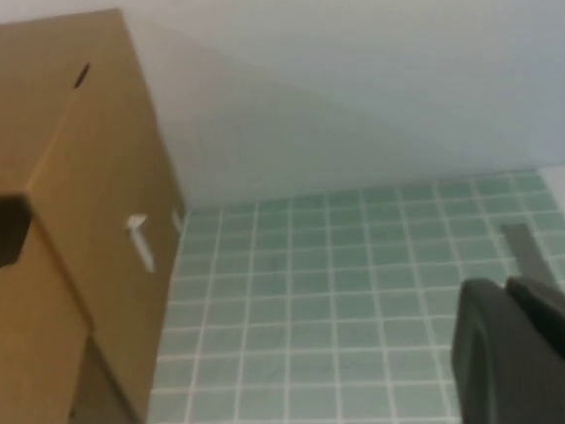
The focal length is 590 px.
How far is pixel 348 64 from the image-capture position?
0.69 meters

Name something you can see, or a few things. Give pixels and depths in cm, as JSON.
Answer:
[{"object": "pale wall", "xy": [357, 66], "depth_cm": 68.8}]

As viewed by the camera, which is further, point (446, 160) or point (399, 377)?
point (446, 160)

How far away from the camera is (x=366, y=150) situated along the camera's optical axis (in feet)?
2.50

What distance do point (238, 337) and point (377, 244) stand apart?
0.20m

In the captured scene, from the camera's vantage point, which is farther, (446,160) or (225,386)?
(446,160)

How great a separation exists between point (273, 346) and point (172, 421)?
12.1 centimetres

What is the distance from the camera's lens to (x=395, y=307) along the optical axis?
2.057 ft

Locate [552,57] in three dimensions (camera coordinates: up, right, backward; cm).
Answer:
(17.5, 30.5, -68.4)

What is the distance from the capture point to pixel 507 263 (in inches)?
25.76

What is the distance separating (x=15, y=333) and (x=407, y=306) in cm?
39.6

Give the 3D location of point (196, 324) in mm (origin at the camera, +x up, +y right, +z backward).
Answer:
(-123, -94, -651)

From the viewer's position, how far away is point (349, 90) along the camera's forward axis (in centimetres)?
70.8

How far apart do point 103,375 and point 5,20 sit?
1.343 feet

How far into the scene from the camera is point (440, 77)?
27.49 inches

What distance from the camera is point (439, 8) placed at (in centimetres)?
64.4

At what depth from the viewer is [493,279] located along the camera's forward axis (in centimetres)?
63.9
